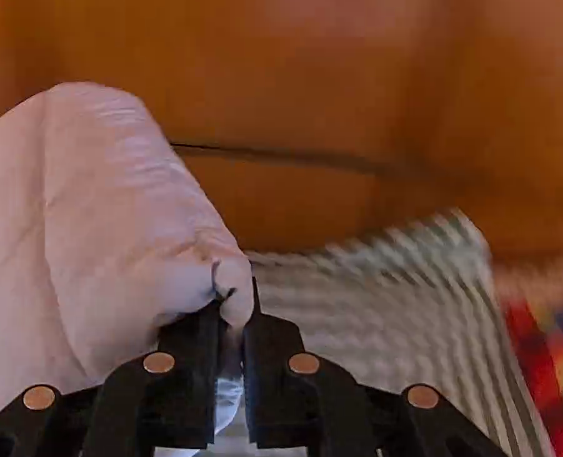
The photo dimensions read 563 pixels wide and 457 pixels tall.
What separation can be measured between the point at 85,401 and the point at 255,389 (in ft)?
0.125

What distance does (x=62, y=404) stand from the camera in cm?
6.6

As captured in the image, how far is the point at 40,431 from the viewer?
0.181 feet

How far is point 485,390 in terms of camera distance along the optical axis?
1.054 ft

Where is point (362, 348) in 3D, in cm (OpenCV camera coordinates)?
(7.7, 10.9, 33.6)

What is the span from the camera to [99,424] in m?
0.059

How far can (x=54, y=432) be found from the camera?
0.059 m

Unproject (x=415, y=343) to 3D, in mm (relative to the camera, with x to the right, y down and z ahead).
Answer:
(134, 113, 351)

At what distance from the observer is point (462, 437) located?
63 mm

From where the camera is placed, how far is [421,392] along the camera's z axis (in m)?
0.076

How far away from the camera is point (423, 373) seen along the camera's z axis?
32.5 cm

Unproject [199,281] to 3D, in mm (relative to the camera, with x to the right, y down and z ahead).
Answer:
(-22, 14, 101)

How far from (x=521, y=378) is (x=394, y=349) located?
0.164 m

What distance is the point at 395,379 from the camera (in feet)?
1.036
